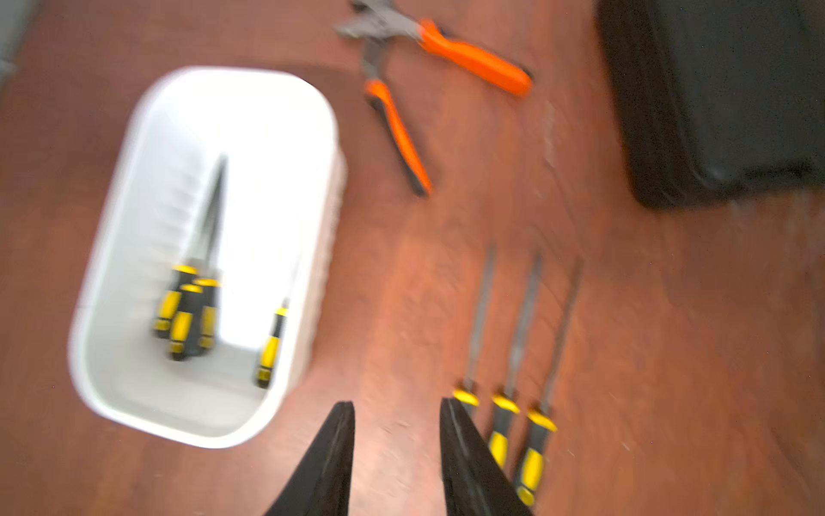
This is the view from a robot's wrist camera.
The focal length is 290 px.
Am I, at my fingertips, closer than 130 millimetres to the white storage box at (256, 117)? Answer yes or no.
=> No.
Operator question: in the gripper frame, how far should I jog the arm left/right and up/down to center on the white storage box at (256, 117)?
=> 131 millimetres to the left, 76 millimetres up.
